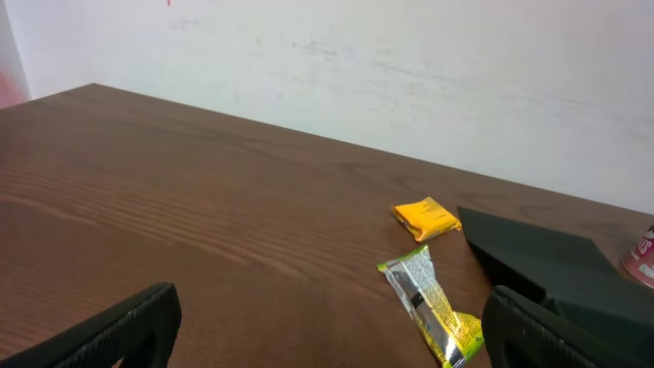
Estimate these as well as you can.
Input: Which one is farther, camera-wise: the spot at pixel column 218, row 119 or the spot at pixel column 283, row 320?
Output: The spot at pixel column 218, row 119
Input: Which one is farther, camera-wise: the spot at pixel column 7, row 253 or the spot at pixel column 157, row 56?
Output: The spot at pixel column 157, row 56
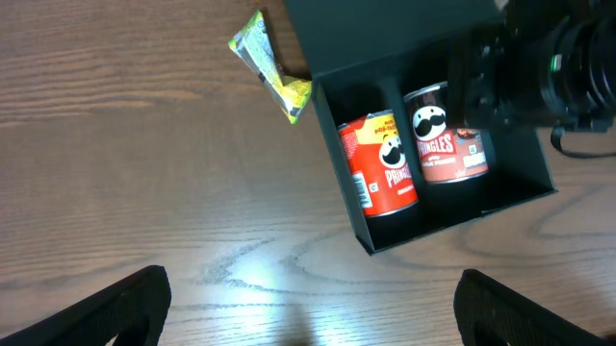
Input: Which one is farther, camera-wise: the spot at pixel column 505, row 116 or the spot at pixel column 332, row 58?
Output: The spot at pixel column 332, row 58
